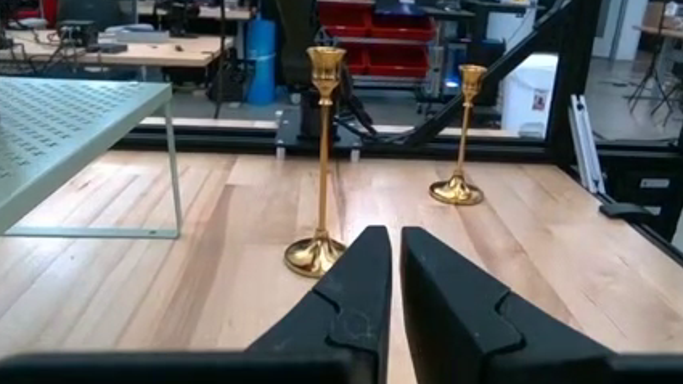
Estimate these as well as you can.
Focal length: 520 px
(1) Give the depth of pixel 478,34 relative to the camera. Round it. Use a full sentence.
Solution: Pixel 478,34 lies at roughly 327 centimetres from the camera.
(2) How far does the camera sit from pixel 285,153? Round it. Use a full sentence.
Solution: The z-distance from the camera to pixel 285,153 is 75 centimetres.
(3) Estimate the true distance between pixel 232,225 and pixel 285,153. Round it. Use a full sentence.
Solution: The segment joining pixel 232,225 and pixel 285,153 has a length of 23 centimetres.
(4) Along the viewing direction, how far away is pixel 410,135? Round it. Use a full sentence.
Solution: The estimated depth of pixel 410,135 from the camera is 78 centimetres.
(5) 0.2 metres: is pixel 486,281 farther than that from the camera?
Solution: no
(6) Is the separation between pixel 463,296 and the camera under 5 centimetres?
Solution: no
